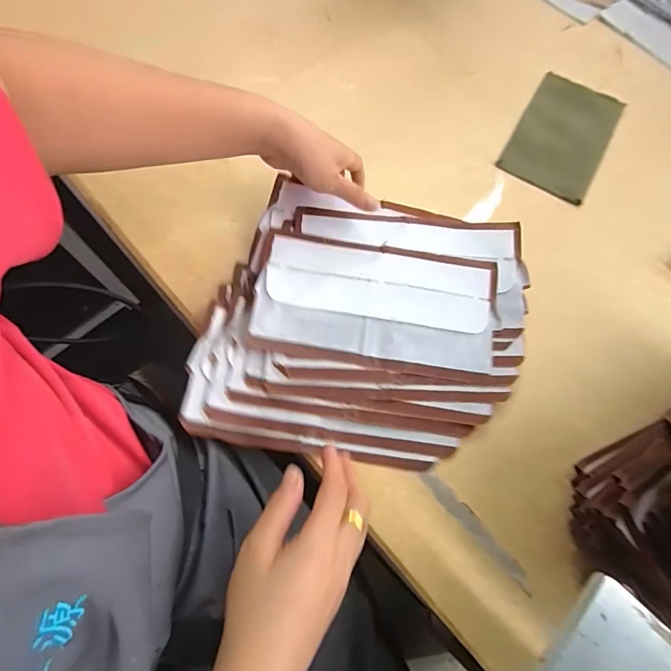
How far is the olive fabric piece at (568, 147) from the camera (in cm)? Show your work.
Endpoints: (585, 86), (536, 187)
Real size ≈ 13.6 cm
Size in pixels = √((585 - 536)² + (187 - 86)²) = 112 px
Focal length ≈ 430 px
Distance from the camera = focal length · real size / size in pixels = 430 · 13.6 / 112 = 52.2 cm
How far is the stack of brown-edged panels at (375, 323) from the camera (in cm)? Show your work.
Endpoints: (212, 310), (518, 370)
Real size ≈ 29.8 cm
Size in pixels = √((518 - 212)² + (370 - 310)²) = 312 px
Distance from the camera = focal length · real size / size in pixels = 430 · 29.8 / 312 = 41.1 cm
